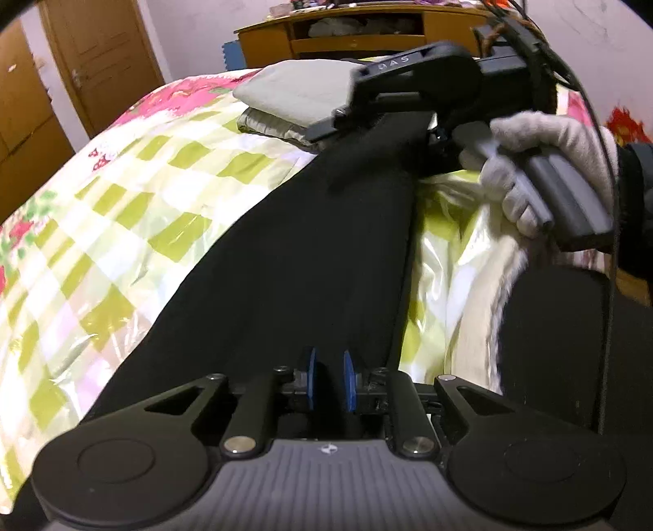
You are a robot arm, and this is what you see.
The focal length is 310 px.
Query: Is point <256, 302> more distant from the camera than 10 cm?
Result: Yes
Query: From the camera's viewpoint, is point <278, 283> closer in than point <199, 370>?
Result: No
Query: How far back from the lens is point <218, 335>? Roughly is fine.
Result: Depth: 18 cm.
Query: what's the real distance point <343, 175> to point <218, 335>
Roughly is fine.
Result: They're about 16 cm apart.
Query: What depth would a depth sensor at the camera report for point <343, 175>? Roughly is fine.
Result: 24 cm, roughly.
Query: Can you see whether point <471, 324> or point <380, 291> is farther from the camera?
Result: point <380, 291>
